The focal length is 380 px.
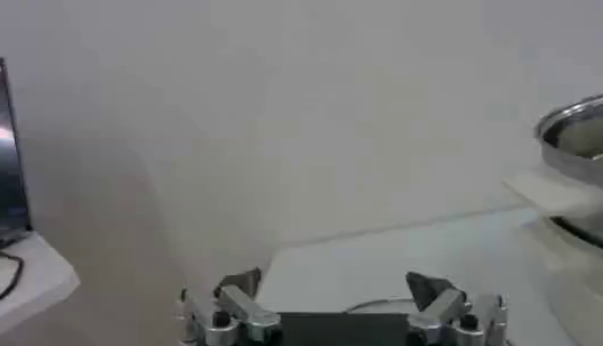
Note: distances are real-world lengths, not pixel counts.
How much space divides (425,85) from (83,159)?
2.271 ft

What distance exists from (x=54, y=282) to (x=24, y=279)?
0.201 ft

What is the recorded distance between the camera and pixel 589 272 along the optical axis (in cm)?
30.7

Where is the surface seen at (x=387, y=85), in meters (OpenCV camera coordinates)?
(0.147, -0.148, 0.635)

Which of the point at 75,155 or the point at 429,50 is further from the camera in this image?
the point at 75,155

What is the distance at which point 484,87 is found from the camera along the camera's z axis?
1.992ft

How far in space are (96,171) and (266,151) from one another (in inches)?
14.84

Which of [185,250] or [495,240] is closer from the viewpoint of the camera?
[495,240]

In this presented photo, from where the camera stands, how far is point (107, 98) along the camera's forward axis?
744mm

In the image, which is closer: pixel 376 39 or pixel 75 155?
pixel 376 39

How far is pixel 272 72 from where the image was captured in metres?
0.665

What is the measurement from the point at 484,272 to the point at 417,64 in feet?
1.118

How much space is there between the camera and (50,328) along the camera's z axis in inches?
39.15

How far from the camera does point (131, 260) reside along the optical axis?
0.868 m

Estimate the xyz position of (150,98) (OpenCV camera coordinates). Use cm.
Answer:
(-28.5, -14.0, 72.7)

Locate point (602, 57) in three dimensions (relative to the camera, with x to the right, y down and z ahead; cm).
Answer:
(46.6, -17.8, 56.5)

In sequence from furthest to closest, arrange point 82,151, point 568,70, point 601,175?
point 82,151 → point 568,70 → point 601,175

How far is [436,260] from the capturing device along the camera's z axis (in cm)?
58.1

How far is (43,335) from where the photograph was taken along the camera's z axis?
3.306 ft

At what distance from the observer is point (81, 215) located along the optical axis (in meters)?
0.850

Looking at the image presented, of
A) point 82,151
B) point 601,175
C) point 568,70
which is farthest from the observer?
point 82,151

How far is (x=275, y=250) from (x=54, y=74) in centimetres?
55.4

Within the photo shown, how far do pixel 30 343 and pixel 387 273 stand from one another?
1020mm
